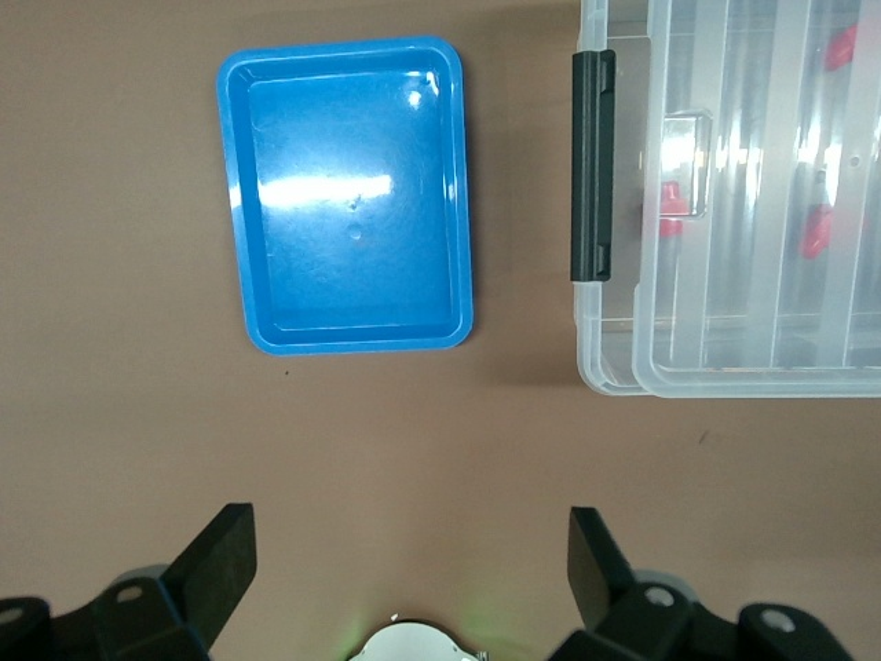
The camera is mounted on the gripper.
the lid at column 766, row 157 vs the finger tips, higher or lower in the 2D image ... higher
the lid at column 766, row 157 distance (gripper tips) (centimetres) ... 44.9
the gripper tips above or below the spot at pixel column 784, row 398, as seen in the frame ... below
